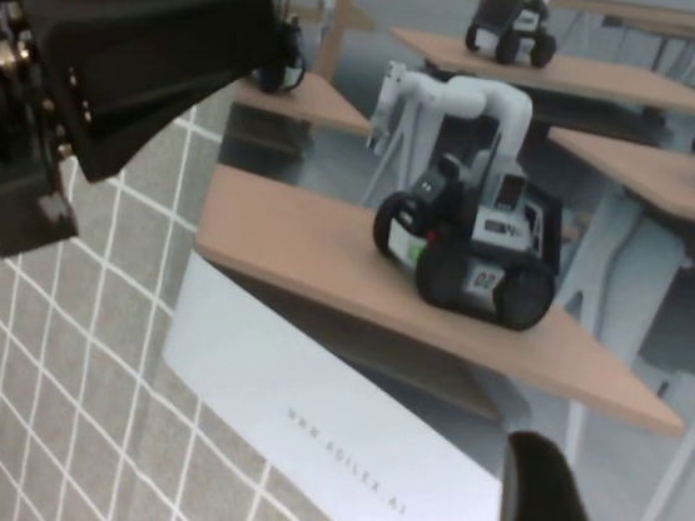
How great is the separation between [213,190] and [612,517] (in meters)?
0.192

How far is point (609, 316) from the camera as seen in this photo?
0.620ft

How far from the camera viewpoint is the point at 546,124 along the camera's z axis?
204 mm

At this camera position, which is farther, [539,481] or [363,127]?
[363,127]

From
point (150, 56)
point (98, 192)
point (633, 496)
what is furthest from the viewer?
point (98, 192)

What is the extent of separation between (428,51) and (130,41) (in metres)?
0.087

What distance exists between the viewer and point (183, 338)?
0.317 metres

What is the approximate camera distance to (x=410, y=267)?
0.237 meters

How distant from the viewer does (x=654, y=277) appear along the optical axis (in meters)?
0.181

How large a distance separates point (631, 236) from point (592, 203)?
0.013 m

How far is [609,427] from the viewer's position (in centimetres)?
18.8

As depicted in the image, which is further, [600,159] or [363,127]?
[363,127]

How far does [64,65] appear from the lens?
214 mm

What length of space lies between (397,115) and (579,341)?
0.092 m

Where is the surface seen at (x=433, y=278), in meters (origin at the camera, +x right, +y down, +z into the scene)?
(0.026, 0.005, 0.229)

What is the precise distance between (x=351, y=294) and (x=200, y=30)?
3.73 inches

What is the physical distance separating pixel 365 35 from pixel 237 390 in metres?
0.138

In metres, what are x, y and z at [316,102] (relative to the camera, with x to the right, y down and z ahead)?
(-0.011, -0.055, 0.268)

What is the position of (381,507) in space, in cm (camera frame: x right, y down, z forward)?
(1.1, 7.9, 23.9)

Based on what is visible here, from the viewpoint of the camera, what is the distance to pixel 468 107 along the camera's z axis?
0.222 m

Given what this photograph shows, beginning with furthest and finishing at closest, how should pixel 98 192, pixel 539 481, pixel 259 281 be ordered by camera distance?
pixel 98 192 > pixel 259 281 > pixel 539 481

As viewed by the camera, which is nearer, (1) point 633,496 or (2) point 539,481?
(2) point 539,481

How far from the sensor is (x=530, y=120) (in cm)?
20.7
